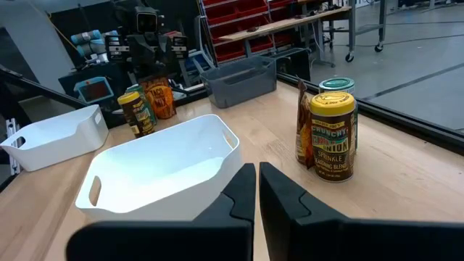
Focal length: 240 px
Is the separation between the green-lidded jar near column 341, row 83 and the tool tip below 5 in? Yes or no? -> No.
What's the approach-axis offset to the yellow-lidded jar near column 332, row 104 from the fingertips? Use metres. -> Around 0.16 m.
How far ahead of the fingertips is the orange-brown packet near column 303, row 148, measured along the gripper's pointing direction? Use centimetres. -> Around 20 cm.
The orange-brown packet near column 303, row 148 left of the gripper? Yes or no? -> No.
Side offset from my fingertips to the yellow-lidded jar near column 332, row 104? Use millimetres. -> Right by 98 mm.
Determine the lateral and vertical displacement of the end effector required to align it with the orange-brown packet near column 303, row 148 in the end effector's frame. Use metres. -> Right by 0.09 m, down by 0.08 m.
